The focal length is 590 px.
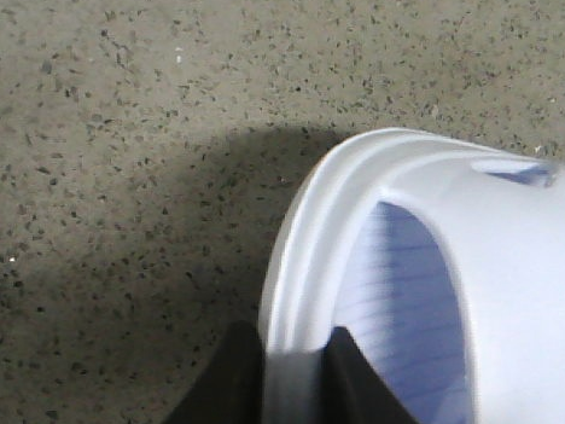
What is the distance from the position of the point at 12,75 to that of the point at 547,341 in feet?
0.51

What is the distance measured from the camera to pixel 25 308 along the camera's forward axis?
0.17 meters

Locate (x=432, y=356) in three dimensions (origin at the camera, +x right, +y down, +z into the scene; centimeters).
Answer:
(3.2, 3.1, 12.8)

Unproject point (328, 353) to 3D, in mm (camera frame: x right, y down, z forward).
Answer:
(8, 24, 101)

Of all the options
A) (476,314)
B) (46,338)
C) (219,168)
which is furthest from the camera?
(219,168)

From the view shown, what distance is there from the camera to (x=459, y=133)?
24.7cm

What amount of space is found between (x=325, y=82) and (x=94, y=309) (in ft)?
0.37

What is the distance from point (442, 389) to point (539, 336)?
23 mm

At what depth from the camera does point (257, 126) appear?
0.20 meters

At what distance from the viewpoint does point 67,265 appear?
17.1 centimetres

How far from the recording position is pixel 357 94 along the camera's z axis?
0.743 ft

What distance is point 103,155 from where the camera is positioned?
180 millimetres

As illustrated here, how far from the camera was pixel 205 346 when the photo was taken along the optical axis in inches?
7.29

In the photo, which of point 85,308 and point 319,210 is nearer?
point 319,210

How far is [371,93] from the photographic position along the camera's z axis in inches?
9.03

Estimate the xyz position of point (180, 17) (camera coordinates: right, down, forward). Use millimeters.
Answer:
(-34, -65, 199)

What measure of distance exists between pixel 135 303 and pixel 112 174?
0.04 m

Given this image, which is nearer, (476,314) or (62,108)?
(476,314)

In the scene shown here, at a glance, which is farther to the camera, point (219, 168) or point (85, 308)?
point (219, 168)

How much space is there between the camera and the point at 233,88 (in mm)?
203

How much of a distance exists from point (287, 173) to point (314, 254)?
0.10m

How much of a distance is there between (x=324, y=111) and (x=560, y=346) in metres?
0.12

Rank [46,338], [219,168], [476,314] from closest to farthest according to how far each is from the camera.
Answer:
[476,314], [46,338], [219,168]
